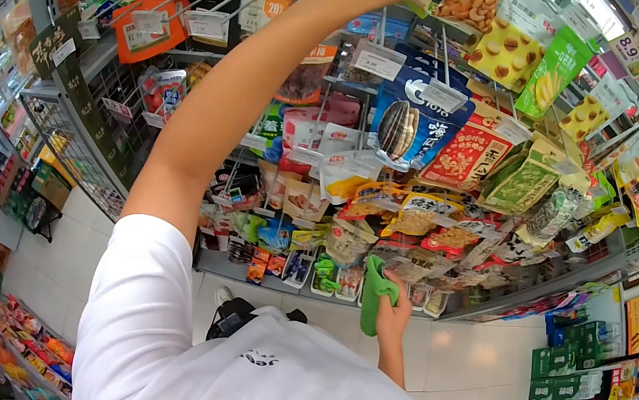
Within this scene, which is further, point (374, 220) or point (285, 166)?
point (374, 220)

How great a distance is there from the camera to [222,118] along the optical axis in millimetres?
236

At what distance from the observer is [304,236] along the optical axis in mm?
1116

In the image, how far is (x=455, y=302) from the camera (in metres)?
1.459

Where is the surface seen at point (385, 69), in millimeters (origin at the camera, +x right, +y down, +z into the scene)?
(79, -165, 309)

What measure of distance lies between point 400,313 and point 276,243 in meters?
0.779

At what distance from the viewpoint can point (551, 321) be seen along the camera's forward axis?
1503 mm

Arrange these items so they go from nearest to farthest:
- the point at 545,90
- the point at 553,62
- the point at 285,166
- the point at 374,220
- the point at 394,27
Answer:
the point at 553,62 < the point at 545,90 < the point at 394,27 < the point at 285,166 < the point at 374,220

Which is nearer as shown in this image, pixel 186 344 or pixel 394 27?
pixel 186 344

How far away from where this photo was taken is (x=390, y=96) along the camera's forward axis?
1.384 feet

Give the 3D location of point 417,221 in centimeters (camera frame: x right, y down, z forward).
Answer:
(28.3, 6.0, 75.5)

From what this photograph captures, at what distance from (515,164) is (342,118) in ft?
1.331

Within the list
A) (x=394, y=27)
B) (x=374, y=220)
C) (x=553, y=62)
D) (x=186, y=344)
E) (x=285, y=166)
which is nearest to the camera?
(x=186, y=344)

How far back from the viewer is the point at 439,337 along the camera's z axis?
1537 mm

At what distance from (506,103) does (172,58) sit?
79.5 centimetres

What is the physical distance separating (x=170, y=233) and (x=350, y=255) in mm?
896

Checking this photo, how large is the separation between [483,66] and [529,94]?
93 millimetres

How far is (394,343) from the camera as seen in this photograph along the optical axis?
436 millimetres

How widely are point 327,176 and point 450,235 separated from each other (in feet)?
1.409

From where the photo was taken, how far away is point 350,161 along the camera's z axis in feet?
1.634

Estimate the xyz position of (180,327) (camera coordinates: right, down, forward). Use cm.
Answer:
(-12.5, 10.8, 19.8)

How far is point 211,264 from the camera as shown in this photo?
4.604 ft

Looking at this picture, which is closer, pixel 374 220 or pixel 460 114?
pixel 460 114
